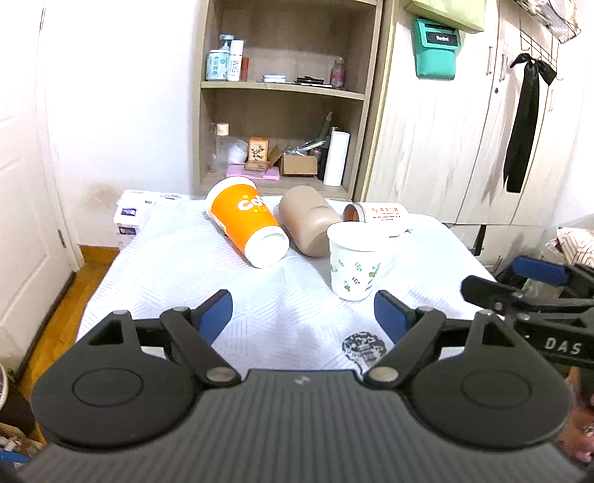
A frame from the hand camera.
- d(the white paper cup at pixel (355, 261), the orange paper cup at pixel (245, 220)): 6.0 inches.
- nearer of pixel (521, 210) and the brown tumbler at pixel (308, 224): The brown tumbler at pixel (308, 224).
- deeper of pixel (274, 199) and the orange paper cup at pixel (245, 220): Pixel (274, 199).
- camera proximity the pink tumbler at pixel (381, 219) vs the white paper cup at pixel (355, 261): The white paper cup.
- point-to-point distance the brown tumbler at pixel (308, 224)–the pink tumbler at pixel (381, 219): 5.5 inches.
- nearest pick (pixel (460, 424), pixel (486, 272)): Pixel (460, 424).
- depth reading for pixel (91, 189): 41.4 inches.
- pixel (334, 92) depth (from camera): 27.4 inches.
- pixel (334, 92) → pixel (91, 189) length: 46.4 inches.
